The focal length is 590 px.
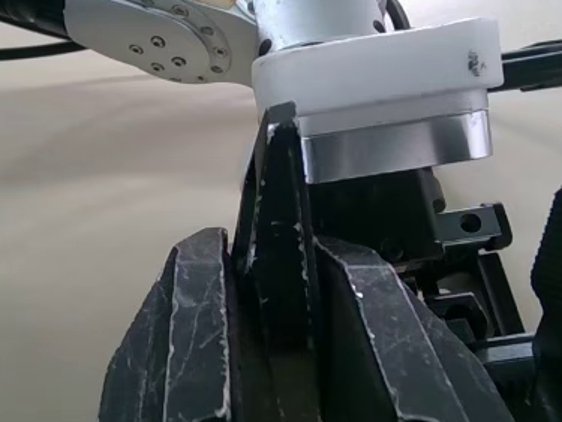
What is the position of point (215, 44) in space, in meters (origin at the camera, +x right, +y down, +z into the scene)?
(-0.025, -0.063, 0.218)

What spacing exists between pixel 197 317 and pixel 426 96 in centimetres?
7.2

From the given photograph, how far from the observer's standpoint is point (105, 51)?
229 millimetres

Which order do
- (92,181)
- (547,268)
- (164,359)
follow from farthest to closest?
(92,181), (547,268), (164,359)

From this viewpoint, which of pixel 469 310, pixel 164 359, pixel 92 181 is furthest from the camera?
pixel 92 181

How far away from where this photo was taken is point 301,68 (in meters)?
0.119

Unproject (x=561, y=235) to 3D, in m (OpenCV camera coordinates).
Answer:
(0.046, 0.004, 0.101)

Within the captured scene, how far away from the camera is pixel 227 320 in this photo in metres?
0.068

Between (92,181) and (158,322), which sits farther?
(92,181)

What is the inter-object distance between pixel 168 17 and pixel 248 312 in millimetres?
157

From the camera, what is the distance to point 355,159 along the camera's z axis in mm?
123

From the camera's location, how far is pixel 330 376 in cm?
8.1

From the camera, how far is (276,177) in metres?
0.079

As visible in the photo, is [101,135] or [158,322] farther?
[101,135]

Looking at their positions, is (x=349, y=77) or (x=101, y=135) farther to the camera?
(x=101, y=135)

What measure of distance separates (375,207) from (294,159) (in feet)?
0.215

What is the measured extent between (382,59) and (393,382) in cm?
7.4

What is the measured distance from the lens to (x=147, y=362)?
0.064 meters

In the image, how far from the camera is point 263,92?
127 mm

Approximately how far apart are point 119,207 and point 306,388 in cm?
17.4

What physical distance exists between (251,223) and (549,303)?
0.059 m

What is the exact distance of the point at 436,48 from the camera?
0.384 ft

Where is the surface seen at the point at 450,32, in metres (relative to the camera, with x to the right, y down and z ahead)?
(0.033, -0.035, 0.117)
